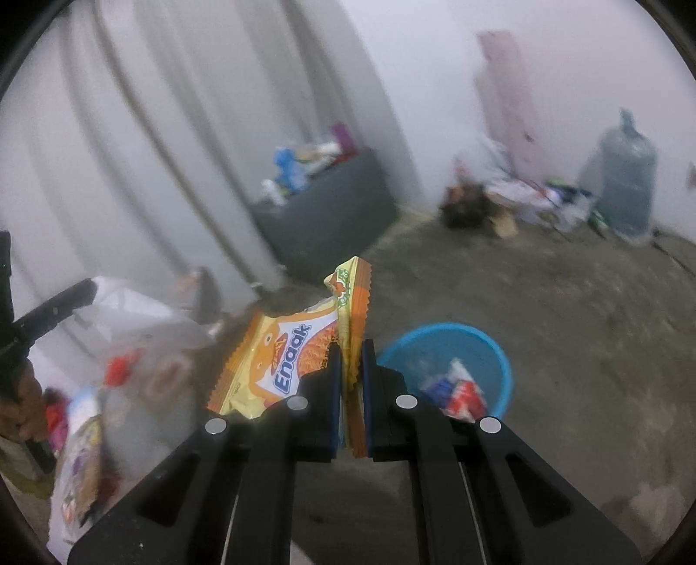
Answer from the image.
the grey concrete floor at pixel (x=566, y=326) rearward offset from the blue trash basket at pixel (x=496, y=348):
15.3 cm
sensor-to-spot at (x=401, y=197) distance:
131.2 cm
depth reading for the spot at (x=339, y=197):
104.4 cm
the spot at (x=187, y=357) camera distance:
29.8 cm
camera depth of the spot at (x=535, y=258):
76.8 cm
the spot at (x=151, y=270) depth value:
102.8 cm
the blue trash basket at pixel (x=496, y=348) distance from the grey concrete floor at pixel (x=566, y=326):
36.6 cm
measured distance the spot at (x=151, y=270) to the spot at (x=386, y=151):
128.7 cm
